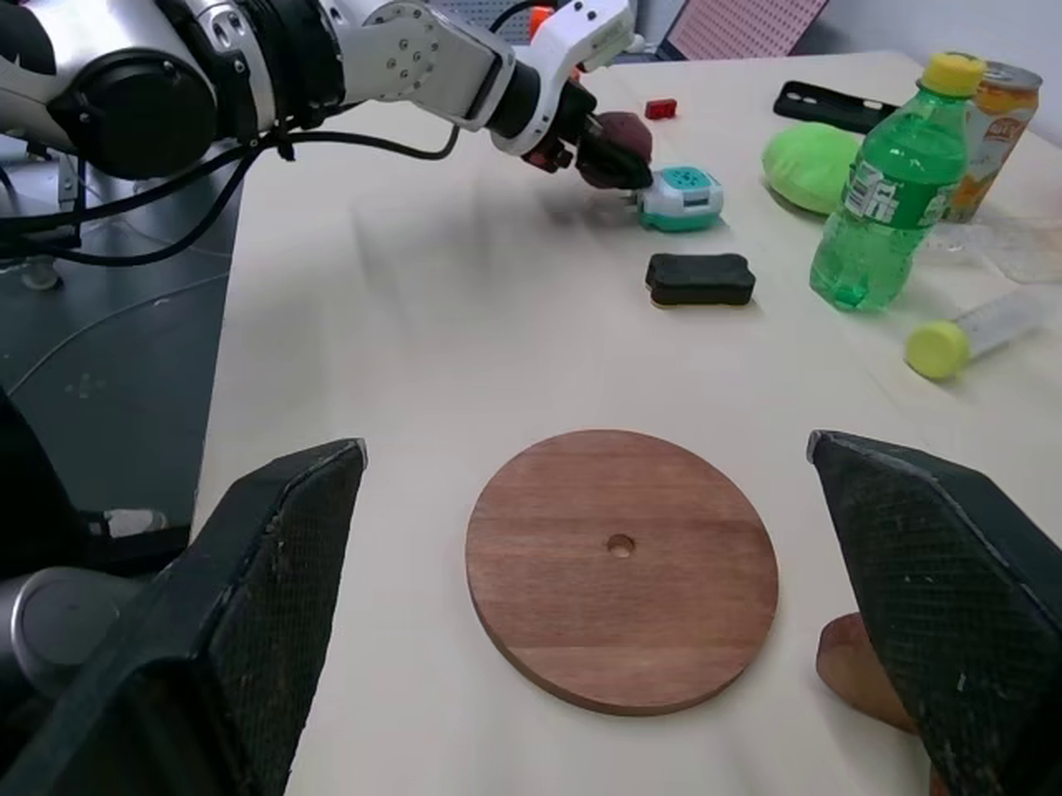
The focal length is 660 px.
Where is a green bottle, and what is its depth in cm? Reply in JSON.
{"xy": [908, 166], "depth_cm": 38.2}
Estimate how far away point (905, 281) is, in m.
0.447
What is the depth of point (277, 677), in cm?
6.8
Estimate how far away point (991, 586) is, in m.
0.064
